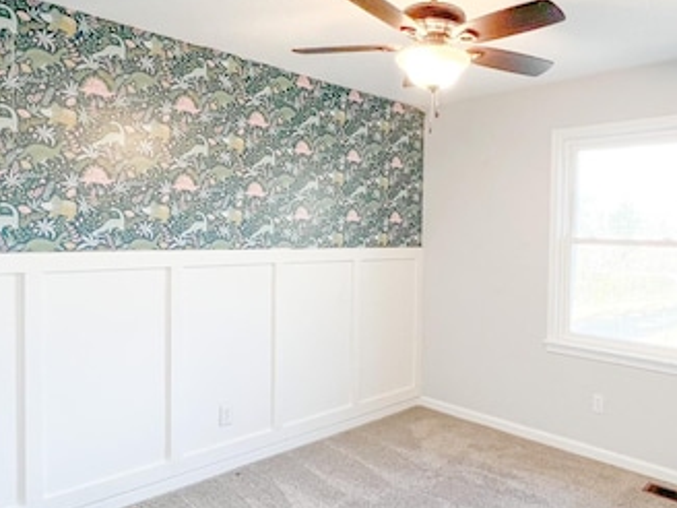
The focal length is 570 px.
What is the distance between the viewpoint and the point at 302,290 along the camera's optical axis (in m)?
3.94

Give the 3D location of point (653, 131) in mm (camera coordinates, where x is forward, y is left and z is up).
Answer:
(3104, -1893, 741)

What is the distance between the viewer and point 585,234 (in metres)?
3.57

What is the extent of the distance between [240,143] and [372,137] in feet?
3.57

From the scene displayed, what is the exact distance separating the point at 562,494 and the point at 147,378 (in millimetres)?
2366

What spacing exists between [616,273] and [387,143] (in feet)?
6.44

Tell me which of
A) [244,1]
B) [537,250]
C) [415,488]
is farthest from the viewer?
[537,250]

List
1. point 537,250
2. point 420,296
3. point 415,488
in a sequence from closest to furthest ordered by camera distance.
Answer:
point 415,488, point 537,250, point 420,296

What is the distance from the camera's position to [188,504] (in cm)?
320

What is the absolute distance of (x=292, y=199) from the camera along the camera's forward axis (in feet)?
12.7

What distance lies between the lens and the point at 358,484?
129 inches

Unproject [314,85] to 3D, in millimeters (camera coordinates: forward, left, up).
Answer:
(3934, 122, 1141)

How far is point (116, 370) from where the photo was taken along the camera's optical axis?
324 cm

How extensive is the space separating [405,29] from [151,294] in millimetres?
2040

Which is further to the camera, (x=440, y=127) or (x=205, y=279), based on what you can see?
(x=440, y=127)

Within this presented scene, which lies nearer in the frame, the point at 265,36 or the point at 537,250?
the point at 265,36

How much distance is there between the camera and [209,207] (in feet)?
11.6

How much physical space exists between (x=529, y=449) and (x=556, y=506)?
0.80 m

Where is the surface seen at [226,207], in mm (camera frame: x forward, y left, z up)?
(3588, 628, 280)

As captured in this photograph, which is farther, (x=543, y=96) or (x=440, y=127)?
(x=440, y=127)

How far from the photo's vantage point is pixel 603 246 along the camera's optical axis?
11.4 feet

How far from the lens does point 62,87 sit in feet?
9.92

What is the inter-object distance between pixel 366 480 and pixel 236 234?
5.43ft
